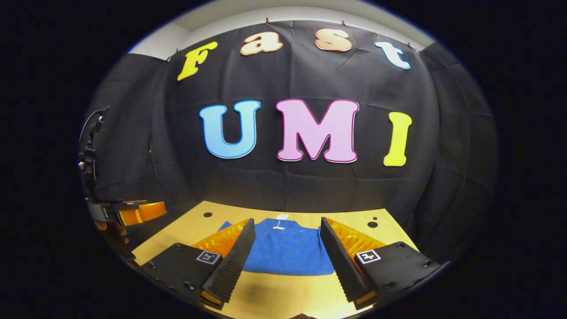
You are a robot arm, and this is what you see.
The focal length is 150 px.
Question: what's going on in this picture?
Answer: a gripper is reaching over a wooden table with a piece of blue fabric on it, in front of a black curtain with colorful letters.

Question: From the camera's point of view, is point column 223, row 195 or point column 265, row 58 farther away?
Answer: Point column 223, row 195

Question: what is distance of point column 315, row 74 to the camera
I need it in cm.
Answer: 50.8 cm

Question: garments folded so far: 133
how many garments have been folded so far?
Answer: 133 garments have been folded so far.

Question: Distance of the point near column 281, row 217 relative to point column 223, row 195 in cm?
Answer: 37.0 cm

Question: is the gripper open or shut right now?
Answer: it's open, with a clear gap between the two fingers.

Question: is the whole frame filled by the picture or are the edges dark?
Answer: the edges are dark, with the scene showing inside a rounded fisheye view.

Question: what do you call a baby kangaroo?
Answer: a joey

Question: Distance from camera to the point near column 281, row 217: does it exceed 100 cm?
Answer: Nope

